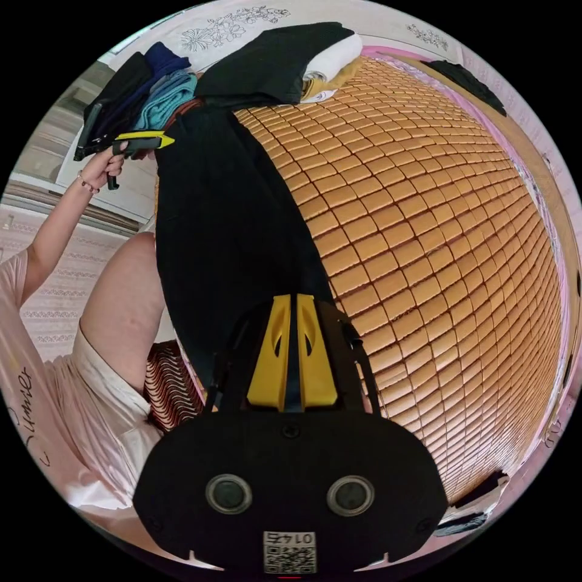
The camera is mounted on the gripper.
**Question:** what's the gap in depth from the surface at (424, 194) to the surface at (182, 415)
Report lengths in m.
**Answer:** 0.144

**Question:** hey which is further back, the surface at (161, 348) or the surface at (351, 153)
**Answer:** surface at (161, 348)

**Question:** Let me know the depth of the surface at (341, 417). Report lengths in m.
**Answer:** 0.047

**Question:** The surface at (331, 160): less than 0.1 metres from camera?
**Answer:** No.

